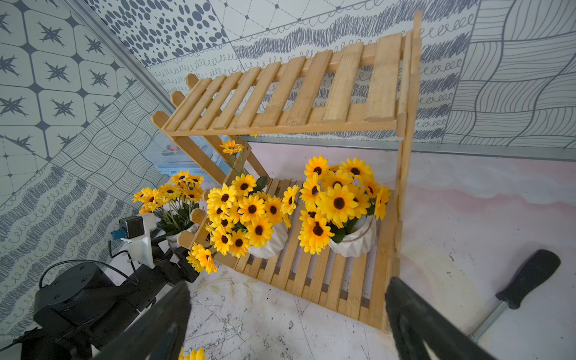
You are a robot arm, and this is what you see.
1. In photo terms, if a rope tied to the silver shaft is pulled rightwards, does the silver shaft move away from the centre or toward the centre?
away from the centre
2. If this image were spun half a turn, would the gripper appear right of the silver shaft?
yes
